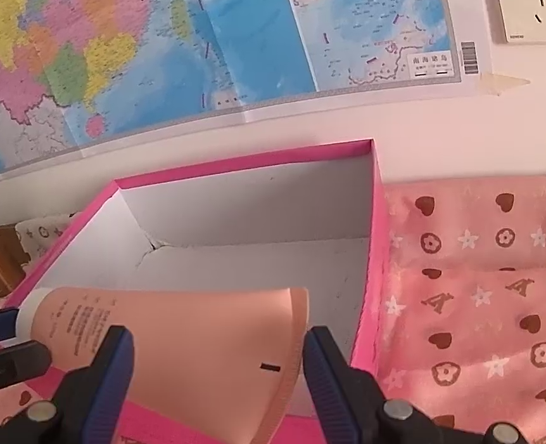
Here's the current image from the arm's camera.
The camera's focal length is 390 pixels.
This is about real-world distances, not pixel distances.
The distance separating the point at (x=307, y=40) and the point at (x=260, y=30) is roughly 1.7 in.
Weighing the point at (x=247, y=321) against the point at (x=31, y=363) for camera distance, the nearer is the point at (x=247, y=321).
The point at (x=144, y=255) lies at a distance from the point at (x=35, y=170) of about 9.8 in.
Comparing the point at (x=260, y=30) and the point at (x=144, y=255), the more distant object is the point at (x=144, y=255).
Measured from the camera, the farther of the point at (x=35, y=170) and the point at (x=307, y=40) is the point at (x=35, y=170).
